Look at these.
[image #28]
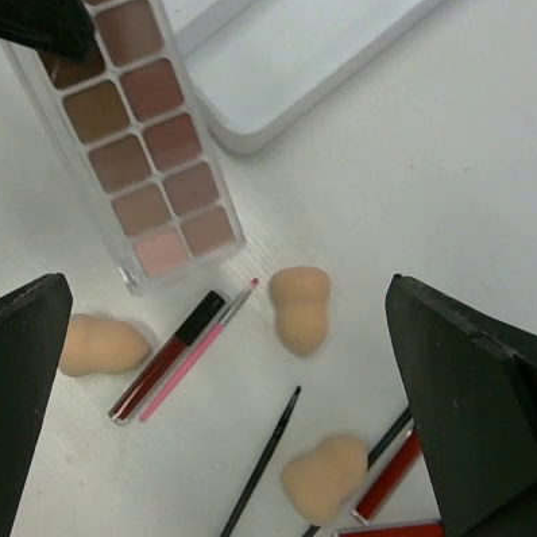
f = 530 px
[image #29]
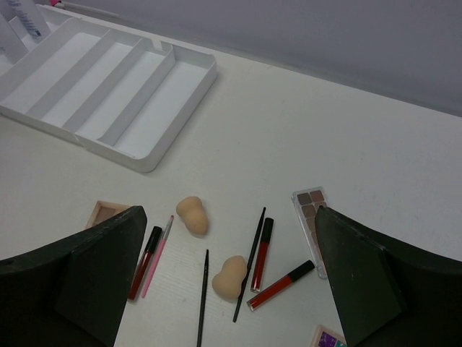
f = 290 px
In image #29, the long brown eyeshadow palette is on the right.
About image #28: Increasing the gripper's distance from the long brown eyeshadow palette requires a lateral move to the right.
